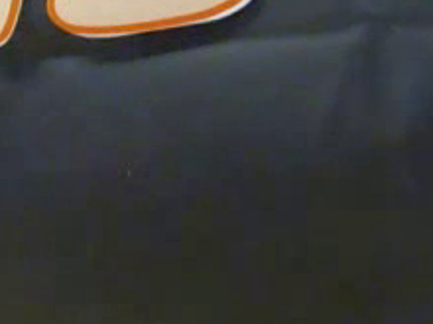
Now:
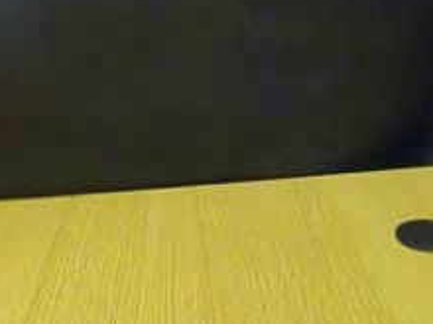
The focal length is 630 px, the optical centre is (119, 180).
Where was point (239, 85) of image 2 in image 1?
out of view
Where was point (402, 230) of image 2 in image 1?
out of view
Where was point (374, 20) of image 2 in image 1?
out of view
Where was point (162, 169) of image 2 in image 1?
out of view
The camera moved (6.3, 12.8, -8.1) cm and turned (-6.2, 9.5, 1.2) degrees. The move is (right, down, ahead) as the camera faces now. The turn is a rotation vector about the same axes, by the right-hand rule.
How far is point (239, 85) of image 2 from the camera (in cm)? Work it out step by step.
Same point in image 1: out of view, so can't triangulate
Estimated depth ≈ 58.2 cm
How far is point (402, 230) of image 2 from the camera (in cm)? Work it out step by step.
Same point in image 1: out of view, so can't triangulate
Estimated depth ≈ 45.8 cm
